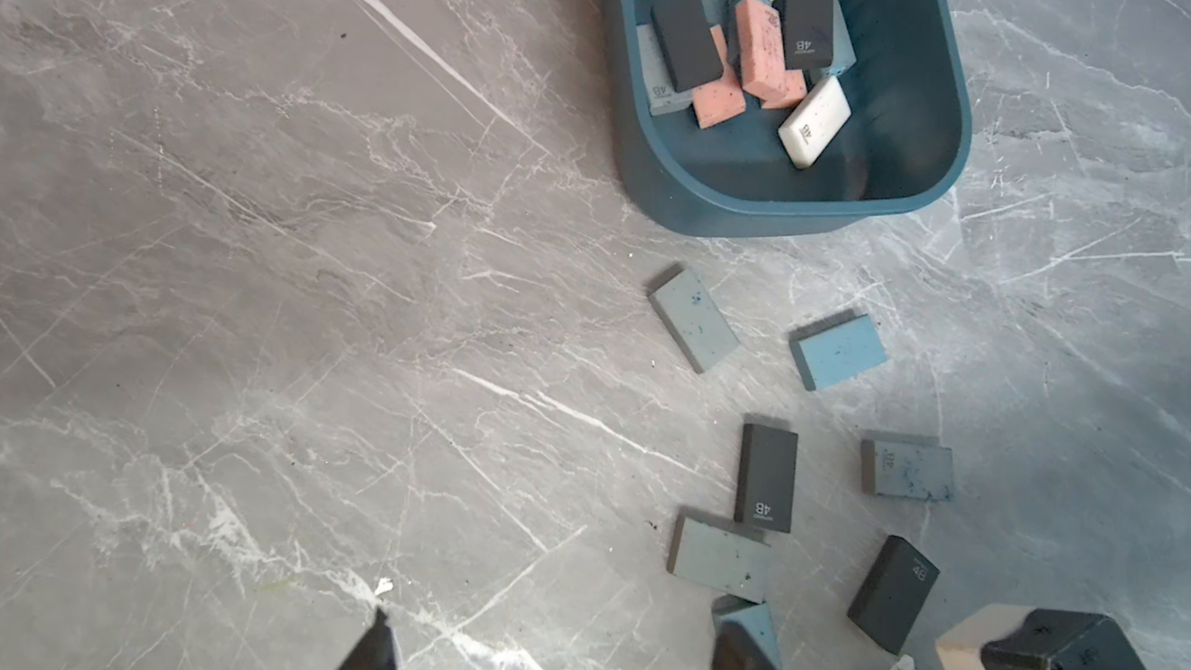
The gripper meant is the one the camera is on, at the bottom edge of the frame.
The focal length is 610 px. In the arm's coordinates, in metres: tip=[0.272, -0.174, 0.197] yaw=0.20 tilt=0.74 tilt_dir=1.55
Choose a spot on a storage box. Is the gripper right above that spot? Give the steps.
Storage box: pixel (792, 217)
Spot straight below the gripper: (477, 542)
Offset right in the picture ≈ 0.124 m
Offset up in the picture ≈ 0.126 m
Picture right, in the arm's axes = (cos(yaw), sin(yaw)) = (cos(0.20), sin(0.20)) = (0.980, 0.199)
Picture up, in the arm's axes = (-sin(yaw), cos(yaw)) = (-0.199, 0.980)
Move = offset right × picture right + offset up × picture up = 0.124 × (0.980, 0.199) + 0.126 × (-0.199, 0.980) = (0.096, 0.148) m
Goal = tip + move = (0.272, -0.174) + (0.096, 0.148) = (0.368, -0.026) m
Length of the move = √(0.096² + 0.148²) = 0.176 m
Lined up (within 0.02 m)? 0.176 ≥ 0.02, so no
